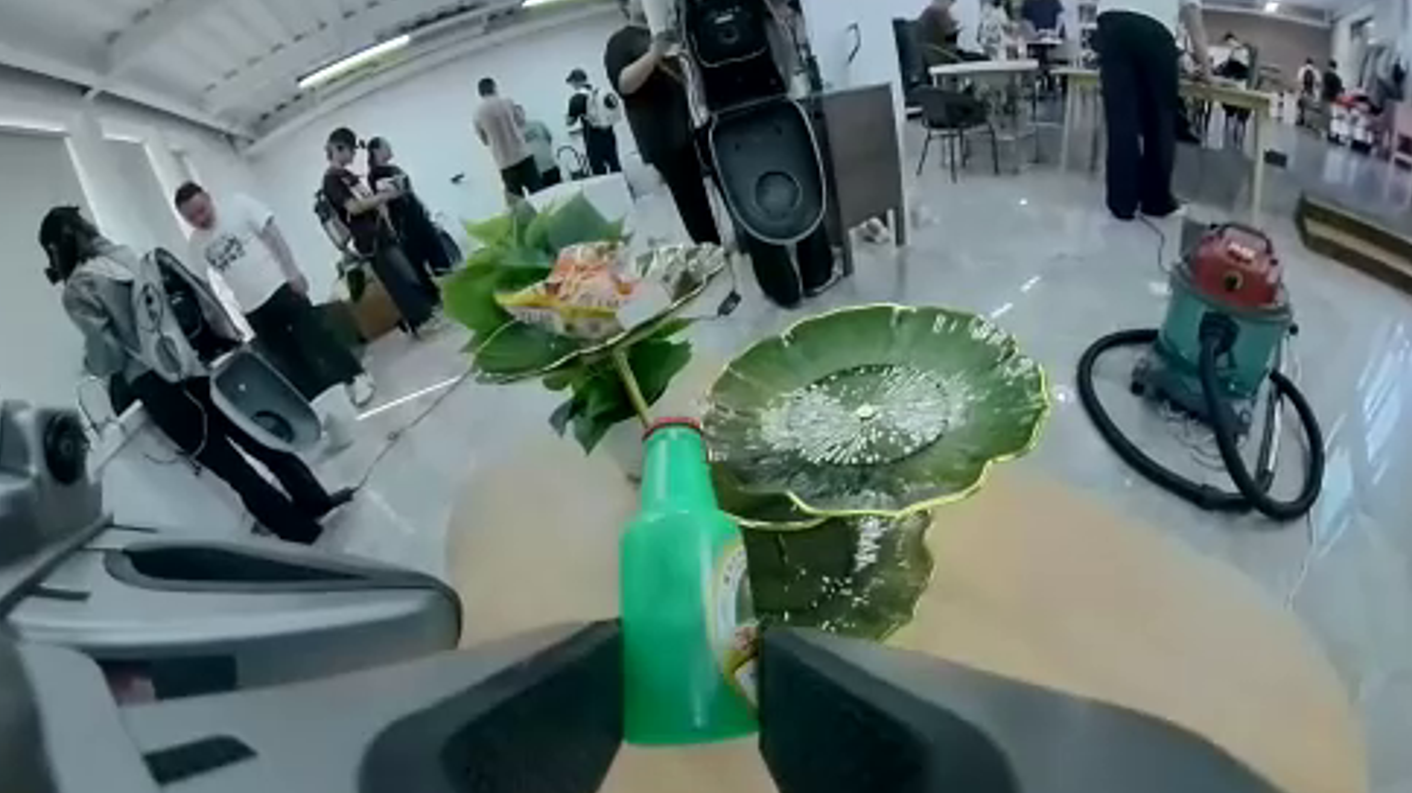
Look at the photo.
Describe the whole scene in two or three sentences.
A gripper holds a green bottle over a light tan tabletop, next to green leaf-like dishes, one of which holds a colourful packet. Behind it is a bright room with a shiny floor, where several people stand, some wearing backpack-like equipment. Tables and chairs are visible farther back.
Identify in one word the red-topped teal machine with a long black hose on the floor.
Vacuum
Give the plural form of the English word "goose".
Geese
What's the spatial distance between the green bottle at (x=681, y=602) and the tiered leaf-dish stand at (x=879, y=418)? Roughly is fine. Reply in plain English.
Approximately 8 inches.
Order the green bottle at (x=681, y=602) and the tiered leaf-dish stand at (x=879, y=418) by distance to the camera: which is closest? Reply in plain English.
Looks like the green bottle.
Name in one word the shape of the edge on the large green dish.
Wavy
